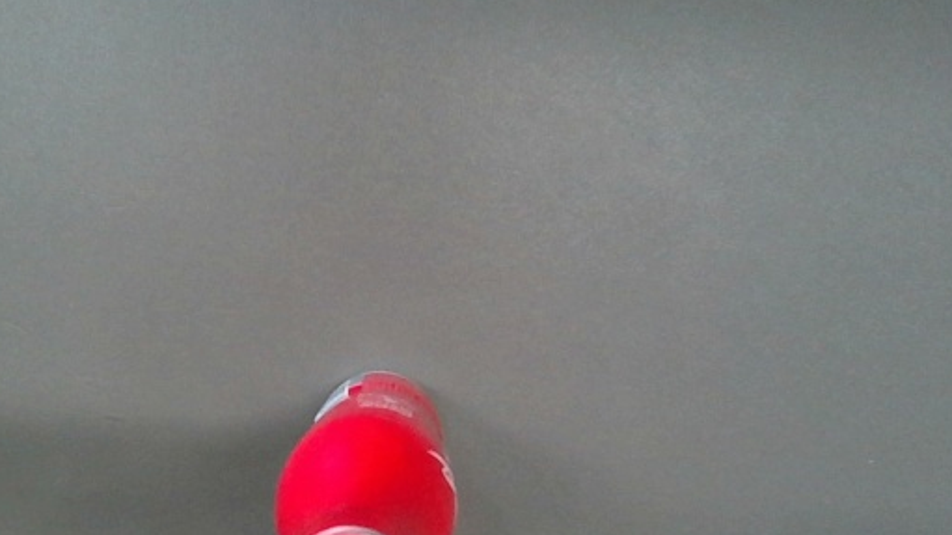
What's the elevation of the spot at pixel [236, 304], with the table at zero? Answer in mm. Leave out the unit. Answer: 0
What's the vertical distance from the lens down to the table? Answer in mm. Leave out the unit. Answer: 302
